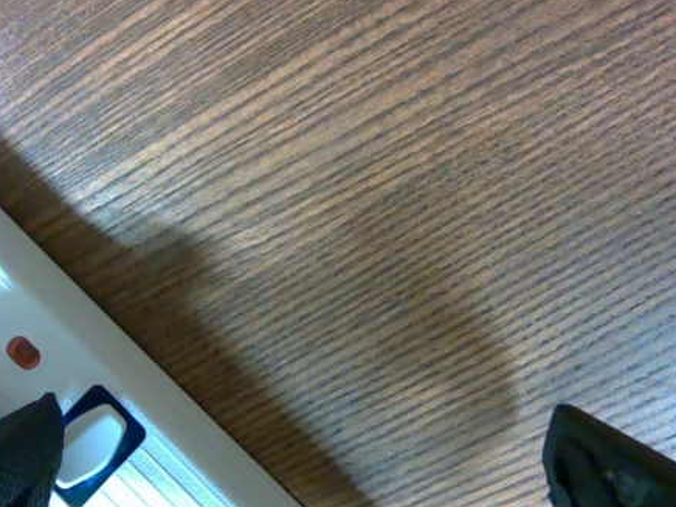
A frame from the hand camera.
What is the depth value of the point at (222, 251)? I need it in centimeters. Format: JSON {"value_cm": 11.4}
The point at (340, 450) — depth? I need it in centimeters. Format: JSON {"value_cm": 11.5}
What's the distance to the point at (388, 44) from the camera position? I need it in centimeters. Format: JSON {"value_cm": 10.5}
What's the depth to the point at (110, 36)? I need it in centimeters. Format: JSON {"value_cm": 11.2}
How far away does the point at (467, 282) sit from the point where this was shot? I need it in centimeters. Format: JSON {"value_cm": 10.9}
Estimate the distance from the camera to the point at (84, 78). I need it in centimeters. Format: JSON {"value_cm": 11.3}
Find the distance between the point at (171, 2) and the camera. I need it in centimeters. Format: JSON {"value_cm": 11.0}
